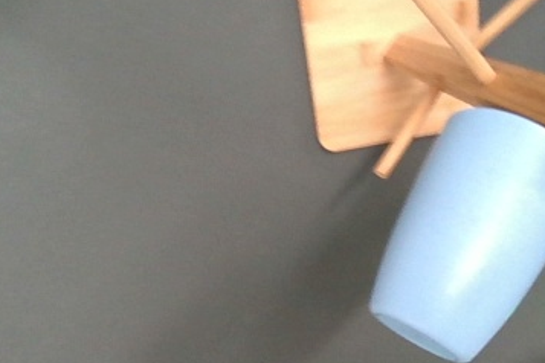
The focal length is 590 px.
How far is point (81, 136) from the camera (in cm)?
53.4
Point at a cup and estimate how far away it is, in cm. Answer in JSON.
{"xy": [501, 188], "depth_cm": 26.2}
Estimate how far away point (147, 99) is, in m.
0.53
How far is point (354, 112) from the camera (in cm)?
55.3
